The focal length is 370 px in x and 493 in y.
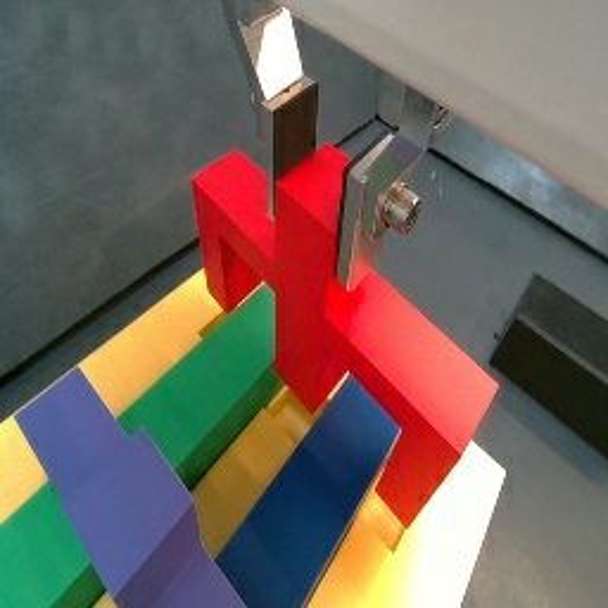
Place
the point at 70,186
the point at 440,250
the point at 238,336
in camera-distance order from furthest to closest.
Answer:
1. the point at 440,250
2. the point at 70,186
3. the point at 238,336

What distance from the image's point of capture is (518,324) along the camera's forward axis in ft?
1.017

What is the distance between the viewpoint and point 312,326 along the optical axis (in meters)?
0.164

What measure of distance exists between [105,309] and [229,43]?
0.830 feet

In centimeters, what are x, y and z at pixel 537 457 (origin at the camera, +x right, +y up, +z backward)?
(19.5, -9.1, -29.8)

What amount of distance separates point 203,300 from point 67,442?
0.406ft

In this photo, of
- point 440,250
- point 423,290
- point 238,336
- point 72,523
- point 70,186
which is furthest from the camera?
point 440,250

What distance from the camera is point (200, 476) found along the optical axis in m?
0.208

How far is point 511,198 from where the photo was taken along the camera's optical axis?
499 mm

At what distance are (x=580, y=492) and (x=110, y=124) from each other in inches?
17.67

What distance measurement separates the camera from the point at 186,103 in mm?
372

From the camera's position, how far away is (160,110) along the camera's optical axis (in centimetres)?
35.5

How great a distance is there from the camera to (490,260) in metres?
0.431

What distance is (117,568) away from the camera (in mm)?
109

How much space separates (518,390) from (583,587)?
12.0 cm

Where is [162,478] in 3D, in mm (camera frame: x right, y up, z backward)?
(-45, -43, -123)

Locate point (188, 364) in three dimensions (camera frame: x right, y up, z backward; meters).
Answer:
(-0.061, -0.024, -0.209)

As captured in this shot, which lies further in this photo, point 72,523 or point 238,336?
point 238,336

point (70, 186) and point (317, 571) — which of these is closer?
point (317, 571)

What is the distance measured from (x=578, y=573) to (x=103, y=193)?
1.387 feet

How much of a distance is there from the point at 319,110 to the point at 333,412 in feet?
1.251

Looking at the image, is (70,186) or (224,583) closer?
(224,583)

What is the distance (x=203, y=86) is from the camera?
15.16 inches
